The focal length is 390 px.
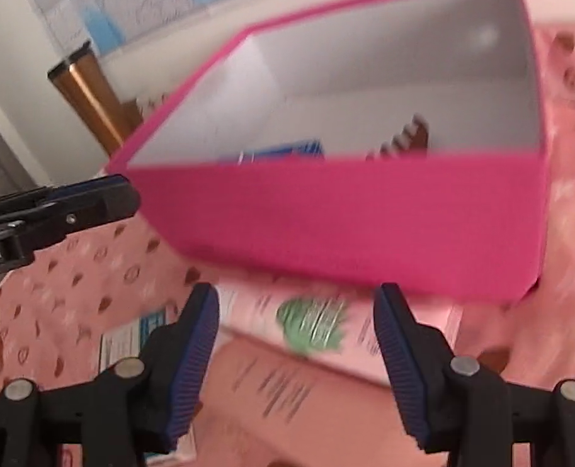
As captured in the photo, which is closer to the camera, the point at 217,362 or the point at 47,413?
the point at 47,413

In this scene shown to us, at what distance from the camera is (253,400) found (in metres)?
0.18

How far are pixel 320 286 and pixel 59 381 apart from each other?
0.24 m

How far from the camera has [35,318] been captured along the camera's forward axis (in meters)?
0.36

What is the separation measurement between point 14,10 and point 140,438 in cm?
102.2

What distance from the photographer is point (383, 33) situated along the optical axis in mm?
329

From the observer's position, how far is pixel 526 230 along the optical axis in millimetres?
140

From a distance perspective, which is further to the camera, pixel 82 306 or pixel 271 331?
pixel 82 306

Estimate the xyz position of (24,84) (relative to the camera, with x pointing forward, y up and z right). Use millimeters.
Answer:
(897, 421, -789)

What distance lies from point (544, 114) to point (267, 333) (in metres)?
0.18

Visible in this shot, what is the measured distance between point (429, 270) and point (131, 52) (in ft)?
1.96

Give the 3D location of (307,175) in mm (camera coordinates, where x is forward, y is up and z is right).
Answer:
(173, 26, 9)

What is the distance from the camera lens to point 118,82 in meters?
0.64

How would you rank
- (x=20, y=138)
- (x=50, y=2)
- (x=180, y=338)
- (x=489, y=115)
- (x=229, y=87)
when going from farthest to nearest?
1. (x=20, y=138)
2. (x=50, y=2)
3. (x=229, y=87)
4. (x=489, y=115)
5. (x=180, y=338)

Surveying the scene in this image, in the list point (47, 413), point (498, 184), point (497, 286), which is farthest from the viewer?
point (497, 286)

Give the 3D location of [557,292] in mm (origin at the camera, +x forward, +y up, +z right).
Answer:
(172, -36, 146)

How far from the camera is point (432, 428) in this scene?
6.8 centimetres

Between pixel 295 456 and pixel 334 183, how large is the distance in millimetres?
133

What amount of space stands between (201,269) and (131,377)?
24.4 cm

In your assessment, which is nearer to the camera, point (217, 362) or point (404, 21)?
point (217, 362)

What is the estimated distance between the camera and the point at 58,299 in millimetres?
369

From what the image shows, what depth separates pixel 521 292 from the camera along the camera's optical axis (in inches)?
6.90

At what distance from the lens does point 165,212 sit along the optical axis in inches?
10.86
